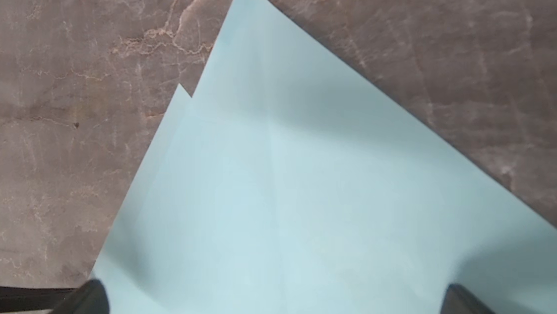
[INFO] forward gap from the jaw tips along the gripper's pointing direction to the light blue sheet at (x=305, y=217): 2.9 cm
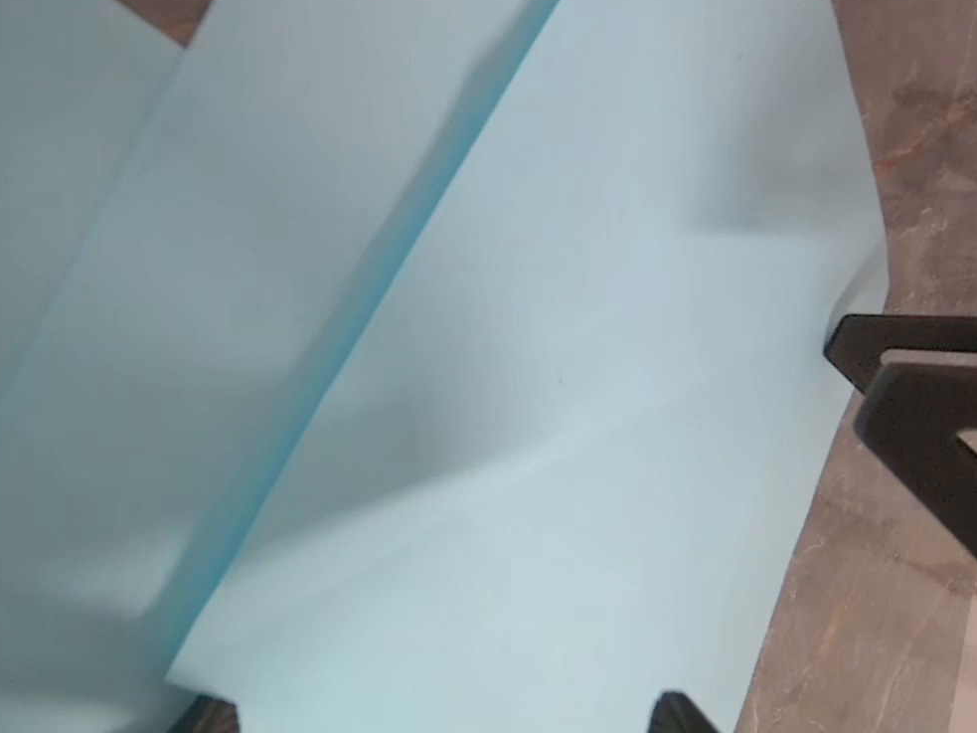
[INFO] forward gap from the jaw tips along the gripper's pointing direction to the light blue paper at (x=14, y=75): 1.1 cm
